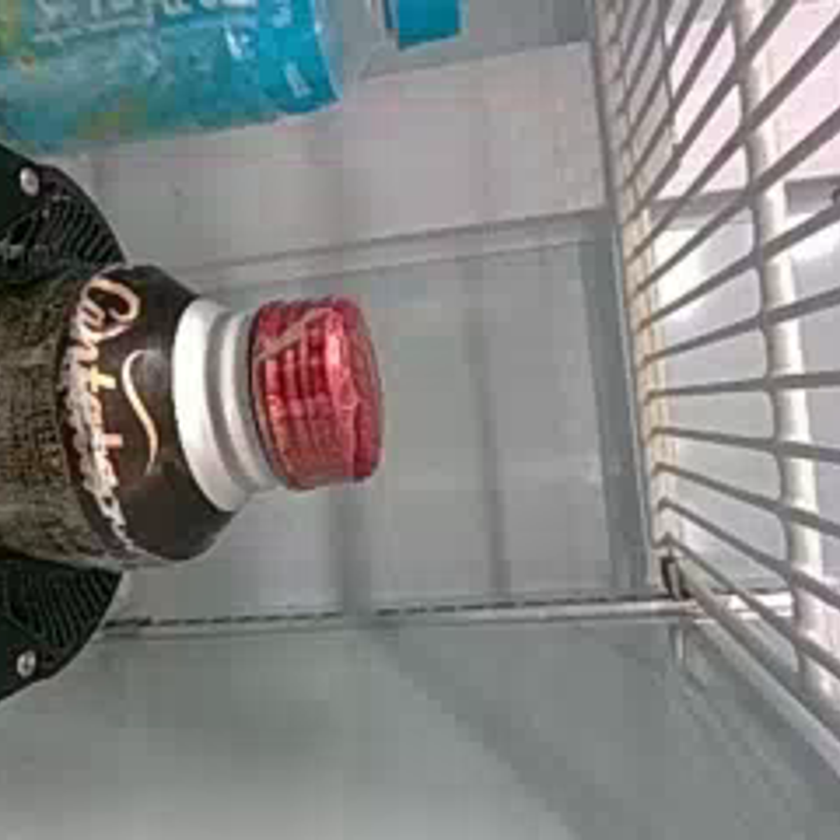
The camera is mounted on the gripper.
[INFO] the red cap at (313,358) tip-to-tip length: 37 mm
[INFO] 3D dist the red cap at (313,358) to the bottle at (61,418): 46 mm
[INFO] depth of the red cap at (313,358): 142 mm
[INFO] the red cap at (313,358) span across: 25 mm
